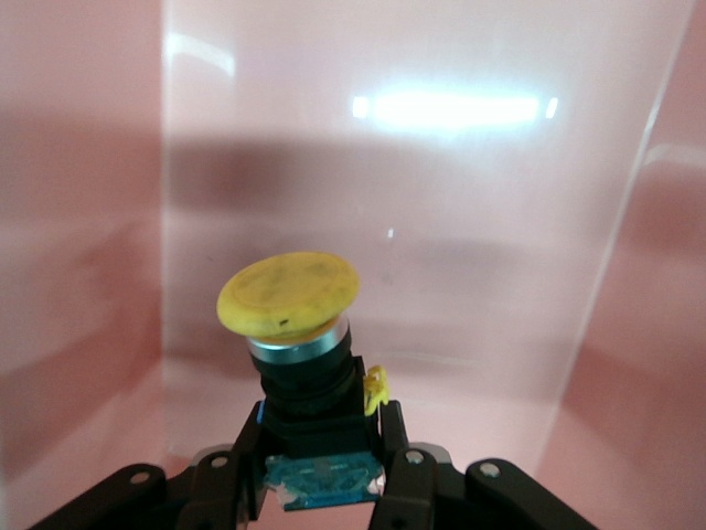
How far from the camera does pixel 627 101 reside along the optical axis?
18.2 cm

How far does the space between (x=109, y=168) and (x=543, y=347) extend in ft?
0.716

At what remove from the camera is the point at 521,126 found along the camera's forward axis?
0.613 feet

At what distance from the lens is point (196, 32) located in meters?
0.180

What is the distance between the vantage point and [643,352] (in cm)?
17.2

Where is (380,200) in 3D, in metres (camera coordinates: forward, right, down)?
(0.199, 0.011, -0.031)

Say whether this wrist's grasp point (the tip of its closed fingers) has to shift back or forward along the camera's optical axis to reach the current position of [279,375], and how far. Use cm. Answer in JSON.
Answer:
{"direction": "back", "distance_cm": 4.1}

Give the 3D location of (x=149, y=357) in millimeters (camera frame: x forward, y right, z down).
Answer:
(224, -109, 48)

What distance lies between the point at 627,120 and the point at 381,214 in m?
0.115

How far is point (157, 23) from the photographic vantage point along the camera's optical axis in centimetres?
17.9

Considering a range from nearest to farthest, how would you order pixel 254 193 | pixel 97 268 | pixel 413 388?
pixel 97 268 → pixel 254 193 → pixel 413 388

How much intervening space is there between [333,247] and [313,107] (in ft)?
0.211

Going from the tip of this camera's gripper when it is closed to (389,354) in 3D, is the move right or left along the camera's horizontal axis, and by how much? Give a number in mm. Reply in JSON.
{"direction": "right", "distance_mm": 29}

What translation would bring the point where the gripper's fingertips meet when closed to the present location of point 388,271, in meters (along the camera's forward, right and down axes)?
(0.046, 0.027, -0.058)

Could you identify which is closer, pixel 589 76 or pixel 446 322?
pixel 589 76

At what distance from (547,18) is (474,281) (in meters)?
0.117

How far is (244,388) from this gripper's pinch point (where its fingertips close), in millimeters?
86

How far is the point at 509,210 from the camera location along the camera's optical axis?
198 millimetres

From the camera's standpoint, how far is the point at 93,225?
6.68 inches

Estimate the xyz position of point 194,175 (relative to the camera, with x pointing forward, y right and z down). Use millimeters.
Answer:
(199, -75, -43)

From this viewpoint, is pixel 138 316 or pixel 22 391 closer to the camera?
pixel 22 391

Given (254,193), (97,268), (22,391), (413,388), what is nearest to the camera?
(22,391)

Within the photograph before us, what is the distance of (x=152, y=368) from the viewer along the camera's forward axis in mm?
228

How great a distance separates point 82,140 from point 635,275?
0.228 m

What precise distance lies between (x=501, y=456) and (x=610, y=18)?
0.725ft

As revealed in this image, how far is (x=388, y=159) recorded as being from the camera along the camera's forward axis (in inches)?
7.61

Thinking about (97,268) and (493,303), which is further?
(493,303)
